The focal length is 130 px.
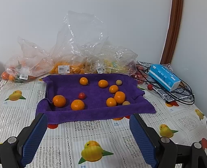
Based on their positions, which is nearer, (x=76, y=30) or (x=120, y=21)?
(x=76, y=30)

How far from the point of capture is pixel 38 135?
0.08 meters

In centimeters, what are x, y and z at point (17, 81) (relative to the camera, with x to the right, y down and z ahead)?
(-36.3, -0.9, 44.2)

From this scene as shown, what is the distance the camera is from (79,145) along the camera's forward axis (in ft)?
0.93

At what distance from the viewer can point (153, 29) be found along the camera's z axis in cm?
66.8

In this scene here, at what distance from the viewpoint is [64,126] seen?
1.072ft

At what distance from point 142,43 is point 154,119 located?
18.80 inches

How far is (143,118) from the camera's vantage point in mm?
397

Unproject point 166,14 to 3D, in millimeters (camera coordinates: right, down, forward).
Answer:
(407, -425, 628)

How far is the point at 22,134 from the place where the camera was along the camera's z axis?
0.07 metres

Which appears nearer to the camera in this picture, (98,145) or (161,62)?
(98,145)

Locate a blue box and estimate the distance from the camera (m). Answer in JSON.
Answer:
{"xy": [164, 77], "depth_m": 0.543}

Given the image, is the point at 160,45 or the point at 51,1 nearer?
the point at 51,1

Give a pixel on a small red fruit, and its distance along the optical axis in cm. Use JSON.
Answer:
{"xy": [82, 96], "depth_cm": 42.1}

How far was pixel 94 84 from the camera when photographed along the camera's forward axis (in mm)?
518

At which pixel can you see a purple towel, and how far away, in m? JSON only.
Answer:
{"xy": [97, 109], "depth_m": 0.351}

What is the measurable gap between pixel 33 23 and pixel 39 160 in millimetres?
563

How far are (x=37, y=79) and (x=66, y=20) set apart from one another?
27.8 centimetres

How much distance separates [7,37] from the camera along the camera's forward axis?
462 mm

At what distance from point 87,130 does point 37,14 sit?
1.770ft
